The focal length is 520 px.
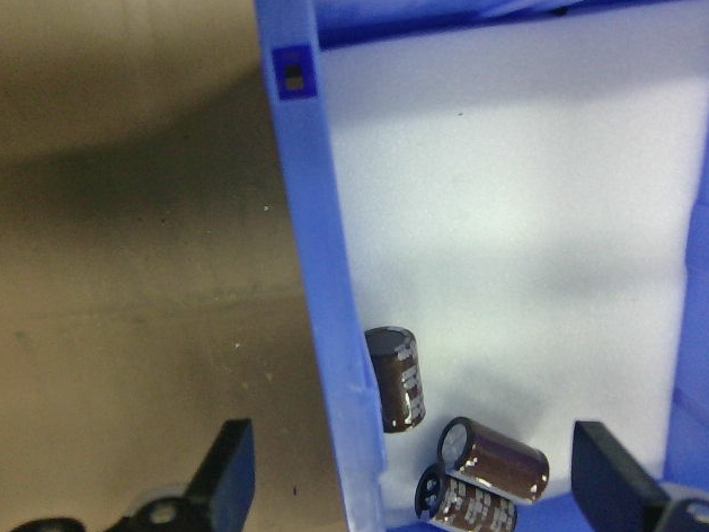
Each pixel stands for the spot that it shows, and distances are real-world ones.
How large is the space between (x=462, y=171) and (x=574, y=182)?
5.8 centimetres

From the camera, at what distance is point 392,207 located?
256 mm

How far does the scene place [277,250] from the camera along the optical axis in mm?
265

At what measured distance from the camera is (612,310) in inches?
11.31

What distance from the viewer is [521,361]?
293 mm

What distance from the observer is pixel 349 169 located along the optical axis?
0.815ft

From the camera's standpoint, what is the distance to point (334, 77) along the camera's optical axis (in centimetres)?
23.5

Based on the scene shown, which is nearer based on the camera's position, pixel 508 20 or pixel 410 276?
pixel 508 20

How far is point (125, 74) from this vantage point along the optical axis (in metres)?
0.23

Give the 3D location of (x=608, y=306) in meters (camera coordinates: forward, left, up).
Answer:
(0.286, -0.140, -0.022)

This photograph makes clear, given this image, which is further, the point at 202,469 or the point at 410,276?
the point at 410,276

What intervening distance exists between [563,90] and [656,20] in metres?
0.05

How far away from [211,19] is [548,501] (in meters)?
0.33

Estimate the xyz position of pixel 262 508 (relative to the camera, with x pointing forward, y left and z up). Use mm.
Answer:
(315, 56, -146)

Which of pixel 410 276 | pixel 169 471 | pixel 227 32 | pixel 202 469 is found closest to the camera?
pixel 202 469

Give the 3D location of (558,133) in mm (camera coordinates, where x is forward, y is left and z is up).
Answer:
(253, -99, 65)

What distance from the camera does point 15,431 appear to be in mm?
282

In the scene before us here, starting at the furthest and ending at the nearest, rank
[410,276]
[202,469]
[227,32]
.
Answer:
[410,276], [227,32], [202,469]

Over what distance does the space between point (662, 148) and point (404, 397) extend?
0.18m

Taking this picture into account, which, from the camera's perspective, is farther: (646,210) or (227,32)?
(646,210)

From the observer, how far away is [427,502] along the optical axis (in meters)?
0.29

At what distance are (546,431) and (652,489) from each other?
0.22m

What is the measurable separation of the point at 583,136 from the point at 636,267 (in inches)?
3.16
